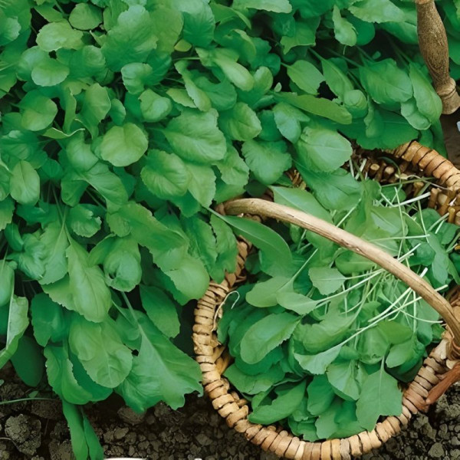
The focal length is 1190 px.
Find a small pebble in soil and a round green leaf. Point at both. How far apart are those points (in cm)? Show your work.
Small pebble in soil: at (24, 433), depth ≈ 122.7 cm
Round green leaf: at (100, 351), depth ≈ 108.3 cm
Gap in the image plane ≈ 13.7 cm
Depth gap = 122.7 - 108.3 = 14.4 cm
Distance = sqrt(gap in the image plane^2 + depth gap^2) = sqrt(13.7^2 + 14.4^2) = 19.9 cm
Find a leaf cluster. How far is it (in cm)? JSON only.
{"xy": [336, 313], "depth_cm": 114.8}
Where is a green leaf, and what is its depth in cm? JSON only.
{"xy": [160, 375], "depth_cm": 112.2}
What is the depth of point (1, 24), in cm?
104.5
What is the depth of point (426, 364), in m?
1.151
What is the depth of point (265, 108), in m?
1.161
